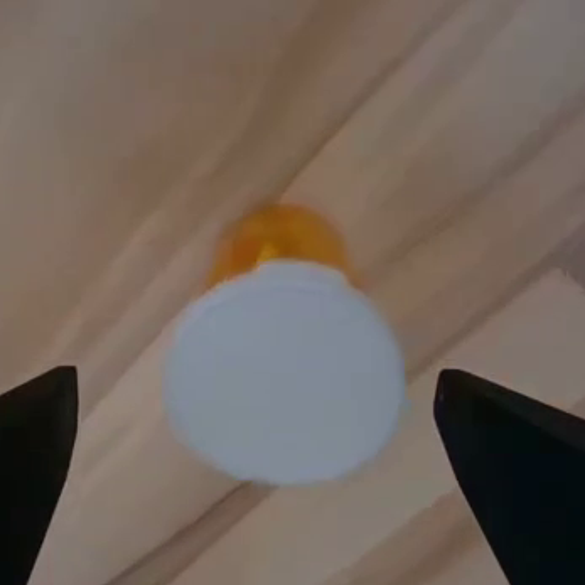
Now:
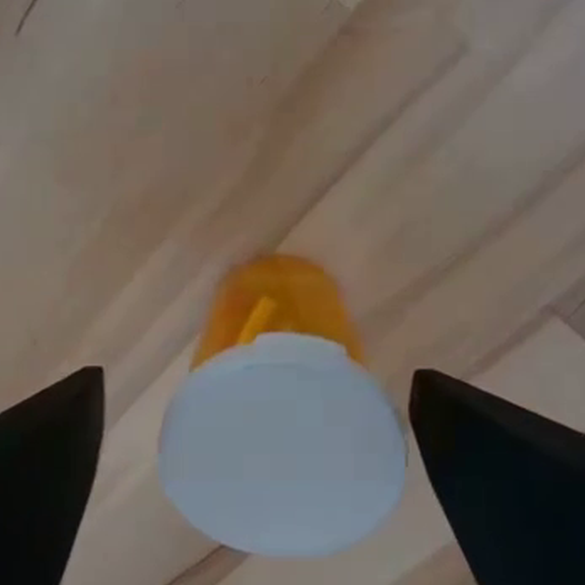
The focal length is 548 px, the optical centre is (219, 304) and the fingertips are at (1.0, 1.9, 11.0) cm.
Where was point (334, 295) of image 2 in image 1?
[335, 244]
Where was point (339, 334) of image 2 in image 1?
[341, 266]
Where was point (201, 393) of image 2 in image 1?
[207, 319]
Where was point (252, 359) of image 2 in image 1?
[256, 284]
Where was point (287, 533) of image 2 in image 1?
[285, 458]
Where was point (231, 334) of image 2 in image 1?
[235, 272]
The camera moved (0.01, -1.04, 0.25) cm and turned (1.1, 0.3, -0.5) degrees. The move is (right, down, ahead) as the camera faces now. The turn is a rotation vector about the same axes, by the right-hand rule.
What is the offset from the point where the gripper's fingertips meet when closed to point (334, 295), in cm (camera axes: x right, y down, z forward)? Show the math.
In image 1: (335, 244)
Lens distortion: small
With the camera's turn undone = (335, 244) rotated by (-1.1, -0.3, 0.5) degrees = (332, 256)
Parallax in y = 256 - 295 = -39 px
Pixels from centre = 256 - 304 = -48 px
Depth = (focal length · move down - pixels from centre · move ahead) / parallax = (548 · (-1.04) - (-48) · 0.25) / (-39) = (-569.92 - (-12)) / (-39) = -557.92 / (-39) = 14.3 cm
Right of the camera = (x - centre x) · depth / focal length = (334 - 219) · 14.3 / 548 = 3.0 cm
Down from the camera = (y - centre y) · depth / focal length = (295 - 304) · 14.3 / 548 = -0.2 cm
From the fingertips = (right, down, depth) - fingertips = (3.0, -0.2, 14.3) - (1.0, 1.9, 11.0) = (2.0, -2.1, 3.3) cm
If I closed now, would that point be between the fingertips? no
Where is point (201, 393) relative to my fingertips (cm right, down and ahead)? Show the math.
In image 1: (207, 319)
Lens distortion: small
With the camera's turn undone = (207, 319) rotated by (-1.1, -0.3, 0.5) degrees = (204, 329)
Parallax in y = 329 - 393 = -64 px
Pixels from centre = 329 - 304 = 25 px
Depth = (focal length · move down - pixels from centre · move ahead) / parallax = (548 · (-1.04) - 25 · 0.25) / (-64) = (-569.92 - 6.25) / (-64) = -576.17 / (-64) = 9.0 cm
Right of the camera = (x - centre x) · depth / focal length = (201 - 219) · 9.0 / 548 = -0.3 cm
Down from the camera = (y - centre y) · depth / focal length = (393 - 304) · 9.0 / 548 = 1.5 cm
From the fingertips = (right, down, depth) - fingertips = (-0.3, 1.5, 9.0) - (1.0, 1.9, 11.0) = (-1.3, -0.4, -2.0) cm
If I closed now, would that point be between the fingertips? maybe
